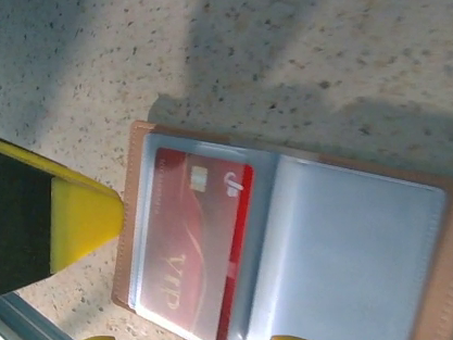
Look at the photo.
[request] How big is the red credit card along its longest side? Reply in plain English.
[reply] Maybe 83 millimetres.
